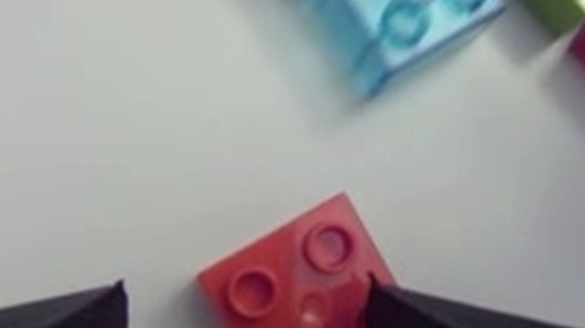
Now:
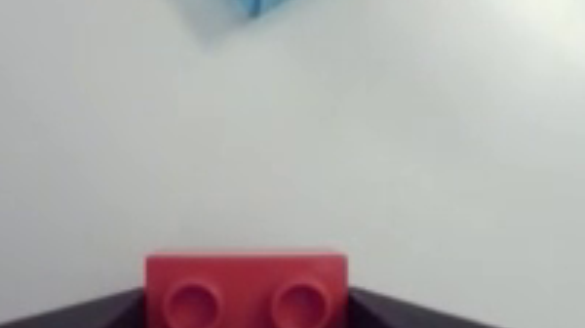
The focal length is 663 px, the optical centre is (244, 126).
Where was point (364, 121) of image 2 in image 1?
[483, 222]
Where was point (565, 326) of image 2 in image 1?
out of view
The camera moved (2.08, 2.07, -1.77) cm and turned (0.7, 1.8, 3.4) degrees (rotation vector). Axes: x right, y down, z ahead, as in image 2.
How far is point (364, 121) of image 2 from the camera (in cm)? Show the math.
Match in image 1: (483, 222)
Lens distortion: too large to triangulate
Depth ~ 15.7 cm
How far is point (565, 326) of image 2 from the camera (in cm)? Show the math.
Match in image 1: out of view, so can't triangulate
Depth ~ 14.7 cm
